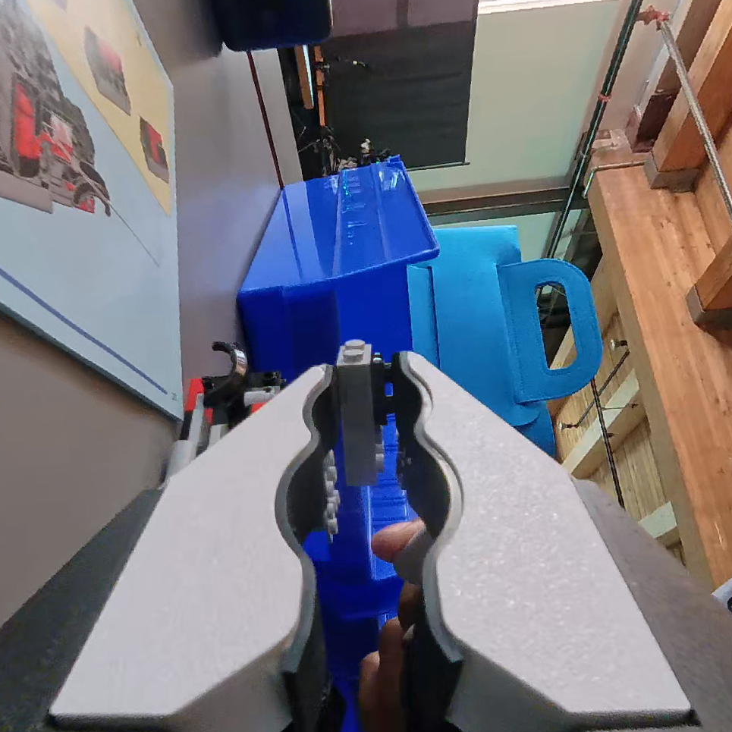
Which is closer to where the photo was taken from, the spot at pixel (701, 231) or the grey brick located at (357, 413)? Reply in plain English.
Answer: The grey brick located at (357, 413) is closest.
Which is closer to where the photo was taken from, the spot at pixel (151, 190) or the spot at pixel (220, 602)? Reply in plain English.
Answer: The spot at pixel (220, 602) is closest.
Which is closer to where the photo was taken from, the spot at pixel (102, 32) or the spot at pixel (305, 83)? Reply in plain English.
Answer: The spot at pixel (102, 32) is closest.
Which is closer to where the photo was taken from, the spot at pixel (73, 310) or the spot at pixel (180, 600)? Reply in plain English.
Answer: The spot at pixel (180, 600) is closest.
